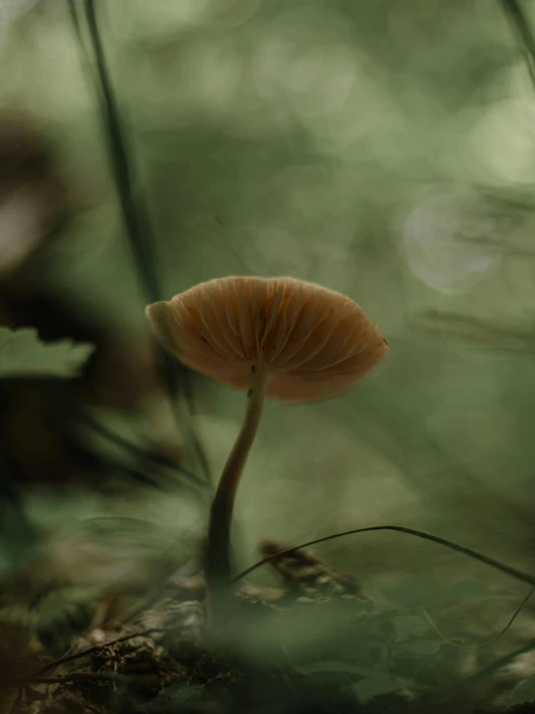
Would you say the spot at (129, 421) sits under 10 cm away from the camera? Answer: no
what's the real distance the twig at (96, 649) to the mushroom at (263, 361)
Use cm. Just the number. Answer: 6.1
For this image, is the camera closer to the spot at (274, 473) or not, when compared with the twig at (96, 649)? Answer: no
